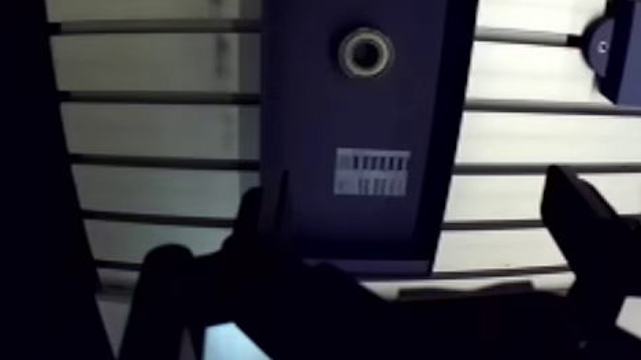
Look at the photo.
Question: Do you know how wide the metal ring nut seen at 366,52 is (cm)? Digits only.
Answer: 3.4

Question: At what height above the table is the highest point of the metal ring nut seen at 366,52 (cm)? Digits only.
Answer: 2.0

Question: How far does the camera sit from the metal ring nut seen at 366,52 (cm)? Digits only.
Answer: 32.7

